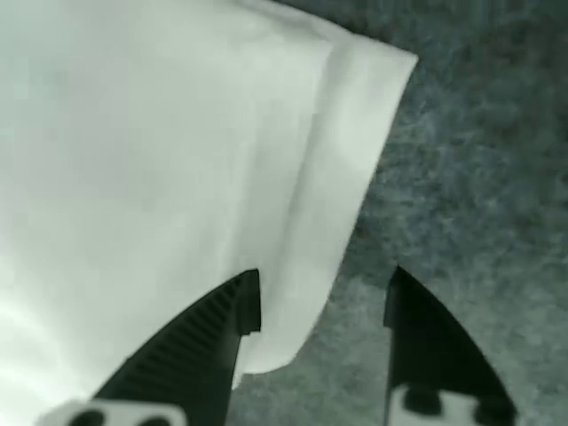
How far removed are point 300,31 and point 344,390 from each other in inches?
4.72

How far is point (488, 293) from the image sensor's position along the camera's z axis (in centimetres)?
12.9

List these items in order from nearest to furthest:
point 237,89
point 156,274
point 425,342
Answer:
point 425,342 < point 237,89 < point 156,274

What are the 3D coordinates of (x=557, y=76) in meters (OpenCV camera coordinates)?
(0.072, -0.036, 0.105)

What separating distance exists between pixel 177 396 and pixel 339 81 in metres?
0.09

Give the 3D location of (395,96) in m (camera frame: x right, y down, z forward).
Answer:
(0.031, -0.032, 0.109)

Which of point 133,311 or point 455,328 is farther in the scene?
point 133,311

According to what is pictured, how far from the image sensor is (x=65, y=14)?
108 mm

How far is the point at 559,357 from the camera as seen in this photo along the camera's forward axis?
13.6 centimetres

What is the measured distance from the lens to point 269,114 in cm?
11.5

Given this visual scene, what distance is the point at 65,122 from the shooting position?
0.12m

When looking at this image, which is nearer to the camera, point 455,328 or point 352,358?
point 455,328

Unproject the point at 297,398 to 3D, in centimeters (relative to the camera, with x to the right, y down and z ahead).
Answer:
(0.6, 6.8, 14.8)

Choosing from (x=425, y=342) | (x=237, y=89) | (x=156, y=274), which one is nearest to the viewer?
(x=425, y=342)

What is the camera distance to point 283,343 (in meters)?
0.14

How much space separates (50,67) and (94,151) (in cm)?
2.5

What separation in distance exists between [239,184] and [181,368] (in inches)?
2.18

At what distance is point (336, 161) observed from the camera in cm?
11.7

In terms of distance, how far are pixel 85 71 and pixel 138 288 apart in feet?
0.23

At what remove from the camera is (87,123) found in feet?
0.39

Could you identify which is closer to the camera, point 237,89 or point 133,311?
point 237,89

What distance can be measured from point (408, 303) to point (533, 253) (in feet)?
0.16

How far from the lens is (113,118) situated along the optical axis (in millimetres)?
117
